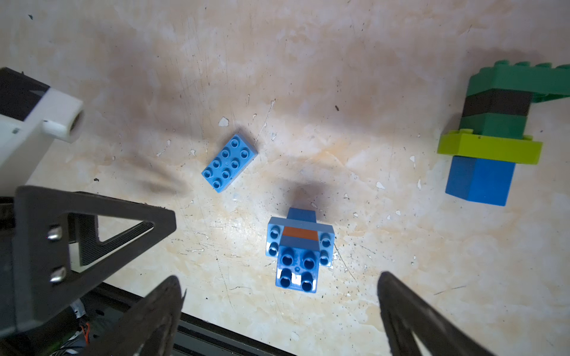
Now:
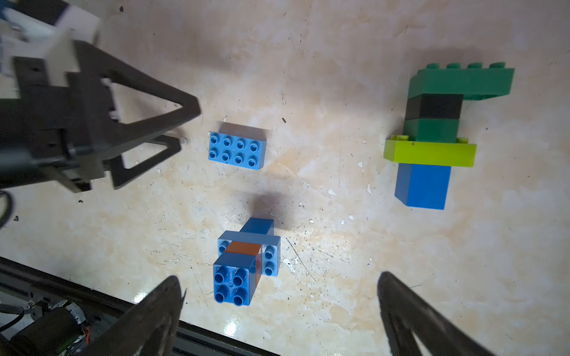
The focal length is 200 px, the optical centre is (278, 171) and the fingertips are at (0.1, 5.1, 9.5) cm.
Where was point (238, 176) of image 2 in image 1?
[281, 163]
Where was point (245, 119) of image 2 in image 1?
[296, 104]
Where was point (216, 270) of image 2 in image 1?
[282, 251]
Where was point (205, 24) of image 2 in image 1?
[263, 3]
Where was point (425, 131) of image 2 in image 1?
[491, 126]
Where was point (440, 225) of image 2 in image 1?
[489, 225]
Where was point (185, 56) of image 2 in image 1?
[237, 34]
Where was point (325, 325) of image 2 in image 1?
[359, 327]
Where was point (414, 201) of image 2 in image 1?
[476, 196]
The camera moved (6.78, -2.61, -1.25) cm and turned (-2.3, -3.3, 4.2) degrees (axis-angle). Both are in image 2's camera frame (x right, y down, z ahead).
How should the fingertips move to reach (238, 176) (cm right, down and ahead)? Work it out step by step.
Match in image 1: (281, 163)
Lens distortion: small
Without the rotation = (281, 163) rotated by (2.3, 3.3, -4.2) degrees = (292, 154)
Parallax in x = 292 - 238 = 54 px
Pixels from centre = 292 - 278 = 14 px
Depth = (focal length · move right - pixels from centre · move ahead) / parallax = (200 · 6.78 - 14 · (-1.25)) / 54 = (1356 - (-17.5)) / 54 = 1373.5 / 54 = 25.4 cm
Right of the camera = (x - centre x) · depth / focal length = (238 - 278) · 25.4 / 200 = -5.1 cm
Down from the camera = (y - centre y) · depth / focal length = (176 - 171) · 25.4 / 200 = 0.6 cm
From the fingertips = (right, down, depth) - fingertips = (-5.1, 0.6, 25.4) - (0.1, 5.1, 9.5) = (-5.2, -4.5, 15.9) cm
Between the fingers? no
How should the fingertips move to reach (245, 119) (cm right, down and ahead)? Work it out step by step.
Match in image 1: (296, 104)
Lens distortion: small
Without the rotation = (296, 104) rotated by (2.3, 3.3, -4.2) degrees = (303, 93)
Parallax in x = 303 - 245 = 58 px
Pixels from centre = 303 - 278 = 25 px
Depth = (focal length · move right - pixels from centre · move ahead) / parallax = (200 · 6.78 - 25 · (-1.25)) / 58 = (1356 - (-31.25)) / 58 = 1387.25 / 58 = 23.9 cm
Right of the camera ≈ -3.9 cm
Down from the camera ≈ -5.9 cm
From the fingertips = (right, down, depth) - fingertips = (-3.9, -5.9, 23.9) - (0.1, 5.1, 9.5) = (-4.0, -11.0, 14.4) cm
Between the fingers? no
